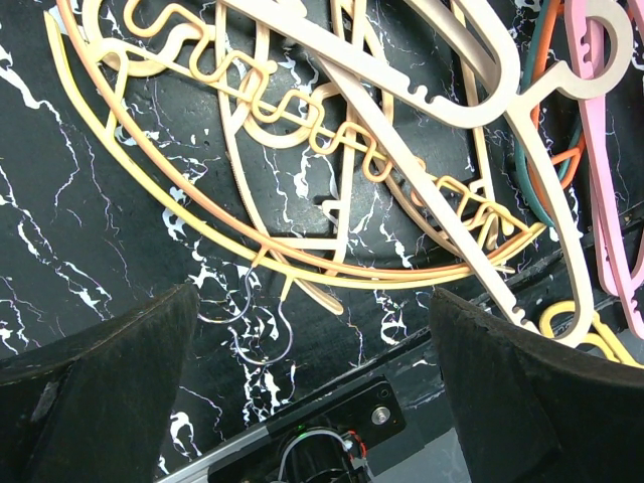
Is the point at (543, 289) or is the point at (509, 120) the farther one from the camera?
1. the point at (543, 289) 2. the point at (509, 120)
1

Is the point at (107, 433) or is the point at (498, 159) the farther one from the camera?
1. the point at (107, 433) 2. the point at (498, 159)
2

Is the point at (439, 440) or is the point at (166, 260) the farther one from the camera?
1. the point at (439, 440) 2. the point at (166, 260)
1

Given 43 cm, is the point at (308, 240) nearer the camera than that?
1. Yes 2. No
1

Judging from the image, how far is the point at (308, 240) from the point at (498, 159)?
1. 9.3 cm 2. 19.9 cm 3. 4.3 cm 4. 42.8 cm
2

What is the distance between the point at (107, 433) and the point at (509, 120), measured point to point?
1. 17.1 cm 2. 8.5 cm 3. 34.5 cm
3

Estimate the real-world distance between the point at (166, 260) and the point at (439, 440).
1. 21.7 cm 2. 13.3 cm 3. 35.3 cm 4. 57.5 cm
3

